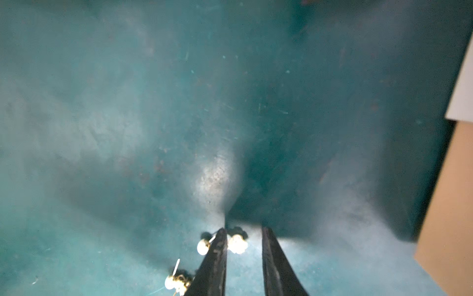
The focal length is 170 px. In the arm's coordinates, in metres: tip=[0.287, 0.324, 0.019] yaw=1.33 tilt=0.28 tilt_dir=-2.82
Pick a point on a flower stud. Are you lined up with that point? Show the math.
Flower stud: at (238, 243)
Spot straight below the gripper: (247, 229)
Error right in the picture ≈ -0.006 m
Error up in the picture ≈ -0.009 m
Picture right, in the arm's axes = (cos(yaw), sin(yaw)) = (cos(1.33), sin(1.33)) = (0.238, 0.971)
Picture up, in the arm's axes = (-sin(yaw), cos(yaw)) = (-0.971, 0.238)
Move = error right × picture right + error up × picture up = -0.006 × (0.238, 0.971) + (-0.009) × (-0.971, 0.238) = (0.007, -0.008) m
Target = tip + move = (0.287, 0.324) + (0.007, -0.008) = (0.294, 0.316) m
Distance to move = √(0.007² + (-0.008)²) = 0.011 m
Lined up (within 0.02 m)? 0.011 < 0.02, so yes
